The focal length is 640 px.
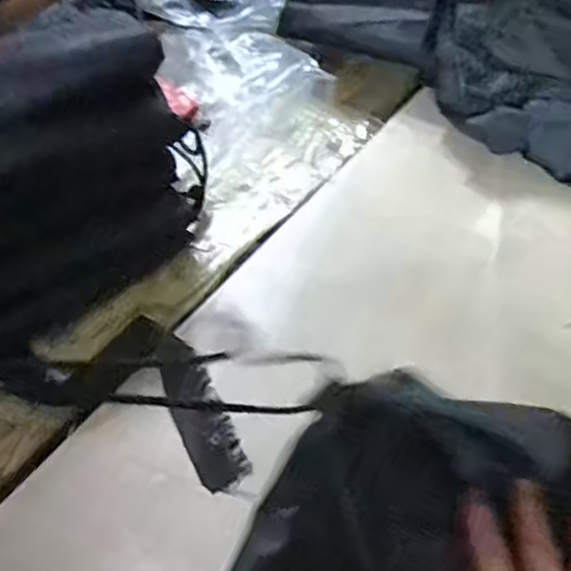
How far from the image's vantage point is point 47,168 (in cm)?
43.0

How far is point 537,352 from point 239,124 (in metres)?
0.309

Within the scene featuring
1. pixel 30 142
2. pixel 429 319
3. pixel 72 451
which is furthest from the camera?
pixel 429 319

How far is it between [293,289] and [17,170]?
0.209 metres

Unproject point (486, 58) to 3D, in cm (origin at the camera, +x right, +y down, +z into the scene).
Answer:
(15.6, -17.6, 54.4)

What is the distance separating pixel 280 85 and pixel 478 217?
0.214 metres

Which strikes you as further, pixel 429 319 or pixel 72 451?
pixel 429 319

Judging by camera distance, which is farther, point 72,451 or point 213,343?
point 213,343

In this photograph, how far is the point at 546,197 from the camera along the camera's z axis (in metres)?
0.532

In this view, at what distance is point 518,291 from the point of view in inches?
18.87

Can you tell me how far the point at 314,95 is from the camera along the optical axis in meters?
0.578

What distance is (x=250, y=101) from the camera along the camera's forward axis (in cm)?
59.2

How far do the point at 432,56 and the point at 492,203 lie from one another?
14.2 cm

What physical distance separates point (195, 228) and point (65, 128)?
132 millimetres

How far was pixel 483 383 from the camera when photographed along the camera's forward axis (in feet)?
1.419

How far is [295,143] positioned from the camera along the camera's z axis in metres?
0.573

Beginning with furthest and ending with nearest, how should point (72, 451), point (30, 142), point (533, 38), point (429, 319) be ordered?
point (533, 38) > point (429, 319) > point (30, 142) > point (72, 451)

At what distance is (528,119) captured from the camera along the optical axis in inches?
20.96

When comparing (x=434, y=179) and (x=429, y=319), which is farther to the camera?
(x=434, y=179)

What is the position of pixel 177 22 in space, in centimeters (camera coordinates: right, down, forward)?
(-10.4, -24.2, 61.6)

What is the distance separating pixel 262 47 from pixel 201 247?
223 millimetres

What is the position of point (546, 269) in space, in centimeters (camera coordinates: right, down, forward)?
(18.8, -0.9, 49.0)

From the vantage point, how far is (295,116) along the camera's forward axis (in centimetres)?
58.6
